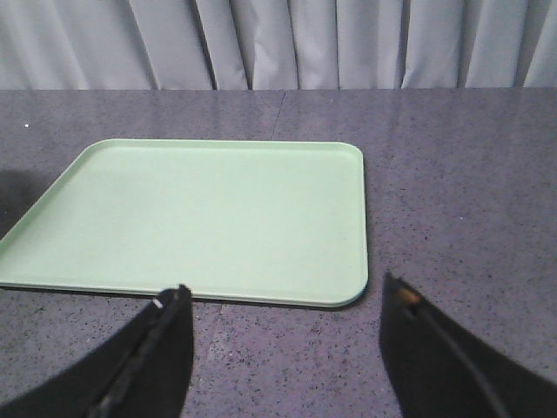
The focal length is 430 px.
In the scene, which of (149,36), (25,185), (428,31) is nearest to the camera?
(25,185)

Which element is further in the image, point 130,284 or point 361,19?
point 361,19

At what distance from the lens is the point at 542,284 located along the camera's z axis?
0.38 metres

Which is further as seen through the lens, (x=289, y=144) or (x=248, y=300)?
(x=289, y=144)

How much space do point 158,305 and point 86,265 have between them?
0.36 metres

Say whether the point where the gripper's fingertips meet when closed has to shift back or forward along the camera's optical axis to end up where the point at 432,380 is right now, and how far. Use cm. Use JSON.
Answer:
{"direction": "back", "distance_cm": 3.5}

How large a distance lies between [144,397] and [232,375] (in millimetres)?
264

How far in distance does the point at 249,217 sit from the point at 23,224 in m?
0.25

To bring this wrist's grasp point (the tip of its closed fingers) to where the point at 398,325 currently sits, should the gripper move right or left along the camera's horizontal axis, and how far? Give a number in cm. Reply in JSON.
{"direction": "right", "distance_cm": 2.5}

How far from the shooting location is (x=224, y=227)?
1.480 feet

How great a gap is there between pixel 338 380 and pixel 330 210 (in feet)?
0.62

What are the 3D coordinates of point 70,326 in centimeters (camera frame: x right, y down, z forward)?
(-17.7, 11.0, 37.3)

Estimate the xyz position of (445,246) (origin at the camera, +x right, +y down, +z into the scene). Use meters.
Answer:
(0.164, 0.047, 0.418)

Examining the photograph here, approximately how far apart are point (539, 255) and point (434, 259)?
9.5cm

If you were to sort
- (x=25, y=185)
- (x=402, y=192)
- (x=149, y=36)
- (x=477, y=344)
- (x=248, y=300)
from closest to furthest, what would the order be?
(x=477, y=344) < (x=248, y=300) < (x=402, y=192) < (x=25, y=185) < (x=149, y=36)

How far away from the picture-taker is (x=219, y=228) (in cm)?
45.0

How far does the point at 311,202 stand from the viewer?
1.565ft

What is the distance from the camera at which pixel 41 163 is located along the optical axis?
0.59 metres

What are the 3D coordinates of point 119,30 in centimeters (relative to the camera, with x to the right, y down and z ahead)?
(-26.4, -28.5, 73.2)

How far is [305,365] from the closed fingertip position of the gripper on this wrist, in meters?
0.23

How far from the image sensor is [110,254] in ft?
1.43

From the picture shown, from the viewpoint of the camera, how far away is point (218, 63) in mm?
745

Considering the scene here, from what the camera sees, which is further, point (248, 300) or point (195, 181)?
point (195, 181)

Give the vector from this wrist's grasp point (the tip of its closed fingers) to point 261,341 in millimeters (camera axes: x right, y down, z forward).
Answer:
(-14, 84, 231)

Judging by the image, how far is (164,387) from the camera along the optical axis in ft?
0.31

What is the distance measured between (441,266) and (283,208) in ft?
0.56

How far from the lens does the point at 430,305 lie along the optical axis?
0.319 feet
